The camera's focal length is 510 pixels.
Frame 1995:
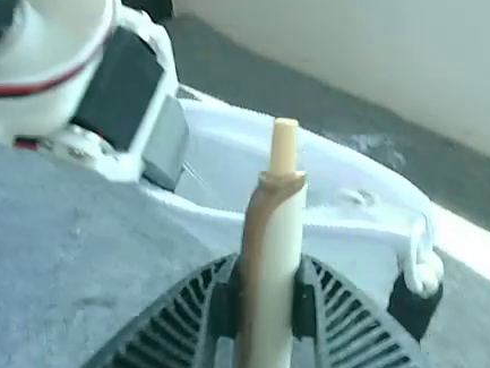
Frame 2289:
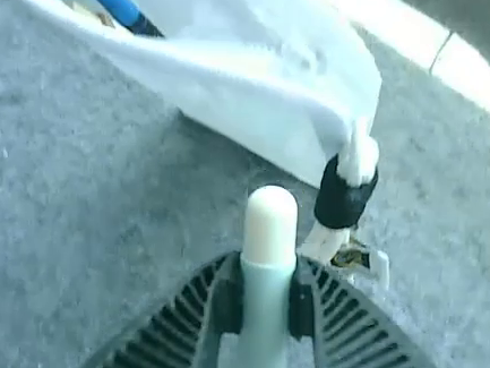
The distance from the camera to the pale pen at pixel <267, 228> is 0.116 meters.
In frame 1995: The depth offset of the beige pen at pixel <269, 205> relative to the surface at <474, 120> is -0.371 meters.
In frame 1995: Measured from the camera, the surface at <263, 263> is 0.117 meters away.
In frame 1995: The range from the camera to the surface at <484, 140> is 0.486 meters.
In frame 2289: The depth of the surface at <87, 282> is 0.298 meters.
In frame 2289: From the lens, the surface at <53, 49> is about 0.373 meters away.
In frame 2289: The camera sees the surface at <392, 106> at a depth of 0.354 meters.
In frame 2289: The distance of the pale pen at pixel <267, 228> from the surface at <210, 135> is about 0.231 meters.
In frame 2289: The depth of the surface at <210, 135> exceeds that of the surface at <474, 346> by 0.063 meters.
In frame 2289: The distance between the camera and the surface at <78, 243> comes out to 0.309 meters.
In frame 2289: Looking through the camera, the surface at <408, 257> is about 0.303 meters away.
